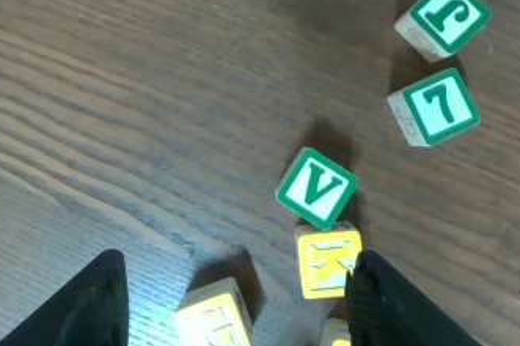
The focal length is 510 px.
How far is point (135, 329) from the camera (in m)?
0.277
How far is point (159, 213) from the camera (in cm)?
28.1
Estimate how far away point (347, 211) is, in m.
0.275
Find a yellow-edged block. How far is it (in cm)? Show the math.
Position in the image: (329, 249)
Edge pixels: (327, 231), (333, 297)
Size in the image = √((333 - 327)² + (297 - 231)²) = 66 px
Physical size ≈ 3.1 cm
Depth = focal length × physical size / size in the image = 510 × 3.1 / 66 = 24.0 cm
